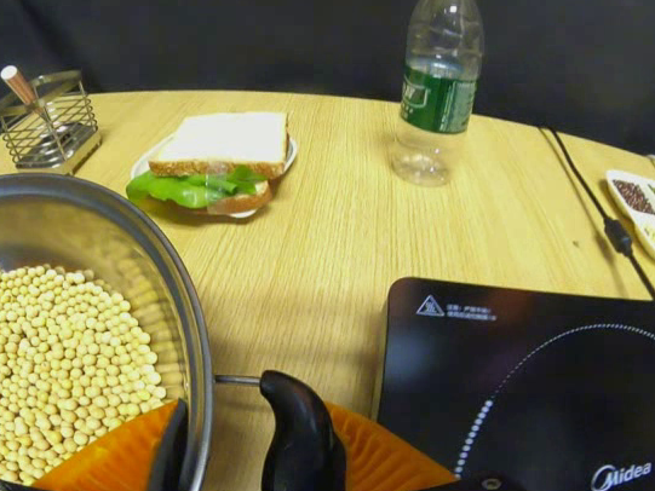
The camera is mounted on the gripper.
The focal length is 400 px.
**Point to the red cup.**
No red cup visible.

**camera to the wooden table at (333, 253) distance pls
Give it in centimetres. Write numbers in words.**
Twenty-nine centimetres.

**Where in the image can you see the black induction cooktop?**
(551, 386)

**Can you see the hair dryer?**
No.

